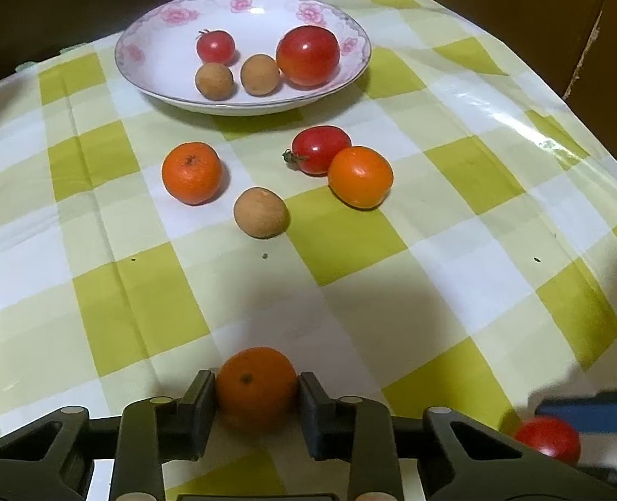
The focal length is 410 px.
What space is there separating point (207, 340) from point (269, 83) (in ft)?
0.570

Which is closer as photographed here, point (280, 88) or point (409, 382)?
point (409, 382)

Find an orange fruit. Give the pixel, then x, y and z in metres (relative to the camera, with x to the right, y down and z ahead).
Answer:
(361, 175), at (0.028, -0.039, 0.212)

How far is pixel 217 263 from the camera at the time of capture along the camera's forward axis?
20.1 cm

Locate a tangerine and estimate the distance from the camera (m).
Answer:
(256, 388), 0.134 m

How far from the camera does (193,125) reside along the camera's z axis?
255 mm

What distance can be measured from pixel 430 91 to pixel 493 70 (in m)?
0.097

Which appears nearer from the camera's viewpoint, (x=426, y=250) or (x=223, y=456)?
(x=223, y=456)

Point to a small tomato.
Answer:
[215, 46]

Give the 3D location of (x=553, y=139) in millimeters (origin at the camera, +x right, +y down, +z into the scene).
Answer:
(201, -94, 282)

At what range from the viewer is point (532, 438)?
0.140 meters

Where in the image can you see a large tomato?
(308, 54)

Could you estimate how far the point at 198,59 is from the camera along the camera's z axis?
0.940ft

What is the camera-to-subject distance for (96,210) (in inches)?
8.26

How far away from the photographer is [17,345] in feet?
0.521

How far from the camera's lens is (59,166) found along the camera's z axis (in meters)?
0.225

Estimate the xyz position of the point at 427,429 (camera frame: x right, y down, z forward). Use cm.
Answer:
(3.1, 4.3, 9.1)

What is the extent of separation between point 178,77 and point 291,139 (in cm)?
10.1

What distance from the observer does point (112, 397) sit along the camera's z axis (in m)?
0.155

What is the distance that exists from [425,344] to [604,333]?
5.17 inches

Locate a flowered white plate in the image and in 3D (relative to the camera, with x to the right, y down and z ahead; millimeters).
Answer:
(150, 37), at (-120, -176, 280)

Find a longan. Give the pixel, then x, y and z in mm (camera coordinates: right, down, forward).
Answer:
[261,212], at (-23, -19, 200)
